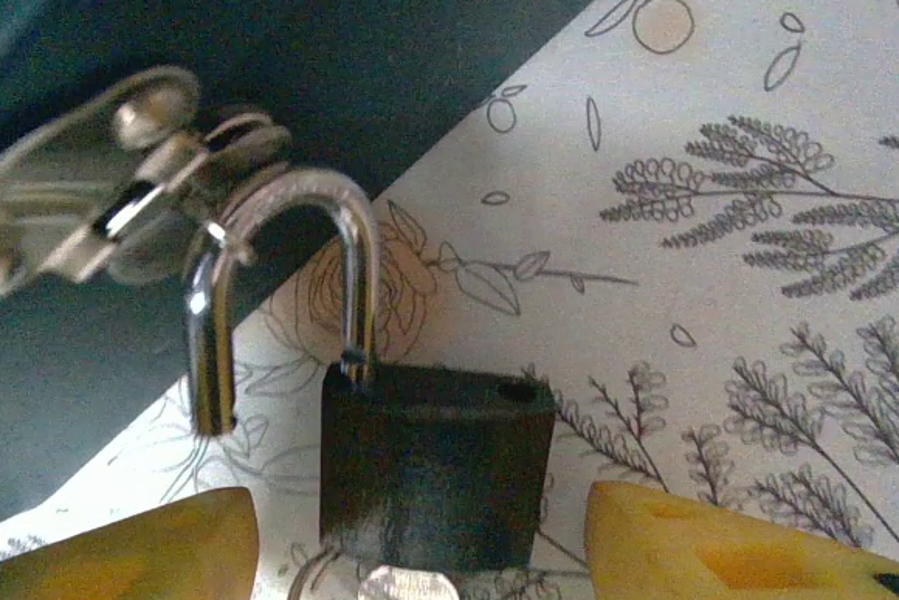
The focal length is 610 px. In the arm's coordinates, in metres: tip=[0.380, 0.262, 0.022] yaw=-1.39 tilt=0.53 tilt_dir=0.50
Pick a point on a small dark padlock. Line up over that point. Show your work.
Small dark padlock: at (437, 462)
Going straight down, the gripper lands at: (421, 515)
Offset right in the picture ≈ 0.005 m
Offset up in the picture ≈ 0.010 m
Picture right, in the arm's axes = (cos(yaw), sin(yaw)) = (cos(-1.39), sin(-1.39)) = (0.180, -0.984)
Picture up, in the arm's axes = (-sin(yaw), cos(yaw)) = (0.984, 0.180)
Move = offset right · picture right + offset up · picture up = 0.005 · (0.180, -0.984) + 0.010 · (0.984, 0.180) = (0.011, -0.003) m
Goal = tip + move = (0.380, 0.262) + (0.011, -0.003) = (0.391, 0.259) m
Length of the move = √(0.011² + (-0.003)²) = 0.011 m
Already lined up (within 0.02 m)? 0.011 < 0.02, so yes
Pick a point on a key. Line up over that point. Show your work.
Key: at (406, 596)
Going straight down, the gripper lands at: (421, 515)
Offset right in the picture ≈ -0.004 m
Offset up in the picture ≈ -0.015 m
Picture right, in the arm's axes = (cos(yaw), sin(yaw)) = (cos(-1.39), sin(-1.39)) = (0.180, -0.984)
Picture up, in the arm's axes = (-sin(yaw), cos(yaw)) = (0.984, 0.180)
Move = offset right · picture right + offset up · picture up = -0.004 · (0.180, -0.984) + (-0.015) · (0.984, 0.180) = (-0.015, 0.001) m
Goal = tip + move = (0.380, 0.262) + (-0.015, 0.001) = (0.365, 0.263) m
Length of the move = √((-0.015)² + 0.001²) = 0.015 m
Already lined up (within 0.02 m)? 0.015 < 0.02, so yes
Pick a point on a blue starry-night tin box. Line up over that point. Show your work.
Blue starry-night tin box: at (301, 6)
Going straight down, the gripper lands at: (421, 515)
Offset right in the picture ≈ -0.003 m
Offset up in the picture ≈ 0.061 m
Picture right, in the arm's axes = (cos(yaw), sin(yaw)) = (cos(-1.39), sin(-1.39)) = (0.180, -0.984)
Picture up, in the arm's axes = (-sin(yaw), cos(yaw)) = (0.984, 0.180)
Move = offset right · picture right + offset up · picture up = -0.003 · (0.180, -0.984) + 0.061 · (0.984, 0.180) = (0.059, 0.014) m
Goal = tip + move = (0.380, 0.262) + (0.059, 0.014) = (0.439, 0.276) m
Length of the move = √(0.059² + 0.014²) = 0.061 m
Already lined up (within 0.02 m)? 0.061 ≥ 0.02, so no
